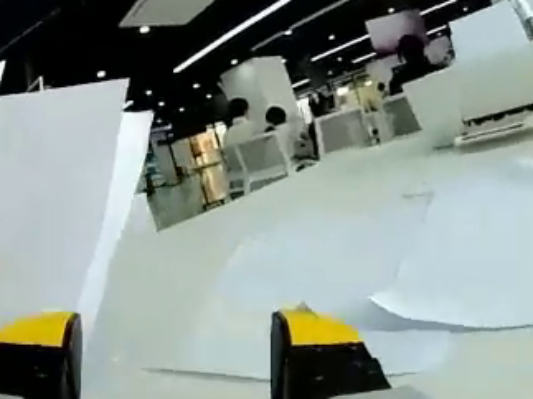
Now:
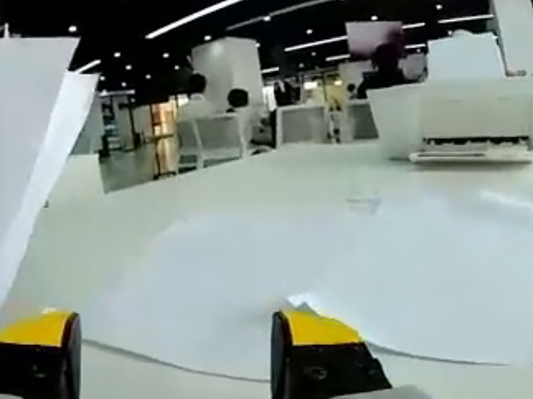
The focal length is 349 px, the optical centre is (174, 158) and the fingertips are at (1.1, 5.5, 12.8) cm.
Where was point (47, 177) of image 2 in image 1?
[119, 213]
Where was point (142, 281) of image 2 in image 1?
[222, 306]
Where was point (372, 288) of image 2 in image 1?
[443, 273]
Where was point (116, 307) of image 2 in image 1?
[200, 336]
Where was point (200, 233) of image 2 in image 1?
[268, 250]
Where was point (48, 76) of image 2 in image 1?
[105, 118]
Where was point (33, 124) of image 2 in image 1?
[97, 166]
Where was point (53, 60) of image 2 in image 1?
[108, 102]
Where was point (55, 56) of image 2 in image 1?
[109, 99]
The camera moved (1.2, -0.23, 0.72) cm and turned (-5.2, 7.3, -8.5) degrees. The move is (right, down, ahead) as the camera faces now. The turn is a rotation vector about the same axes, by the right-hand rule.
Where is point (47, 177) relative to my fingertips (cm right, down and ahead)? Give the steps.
Same point in image 1: (119, 213)
Lens distortion: too large to triangulate
Depth ≈ 21.2 cm
Right of the camera ≈ -8.1 cm
Down from the camera ≈ 1.2 cm
Offset = (right, down, depth) − fingertips = (-8.1, 1.2, 21.2) − (1.1, 5.5, 12.8) = (-9.2, -4.3, 8.4) cm
Would closing now pinch that exact spot? no
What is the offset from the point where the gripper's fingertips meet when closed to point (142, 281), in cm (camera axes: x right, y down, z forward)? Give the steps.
Same point in image 1: (222, 306)
Lens distortion: too large to triangulate
Depth ≈ 26.1 cm
Right of the camera ≈ -2.5 cm
Down from the camera ≈ 9.6 cm
Offset = (right, down, depth) − fingertips = (-2.5, 9.6, 26.1) − (1.1, 5.5, 12.8) = (-3.6, 4.1, 13.3) cm
Would closing now pinch that exact spot? no
